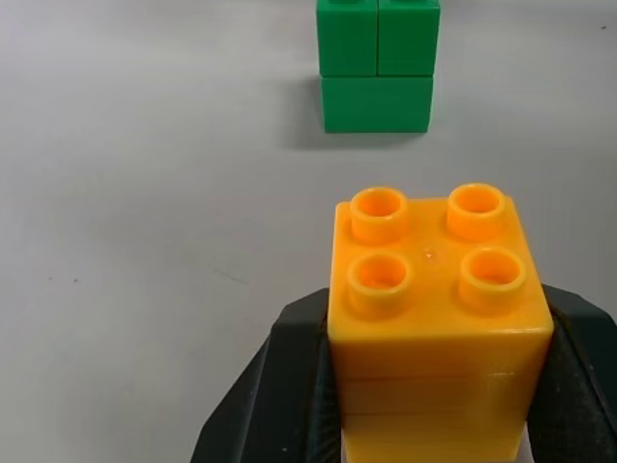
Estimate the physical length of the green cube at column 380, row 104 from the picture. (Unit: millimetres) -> 31
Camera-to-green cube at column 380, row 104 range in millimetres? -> 151
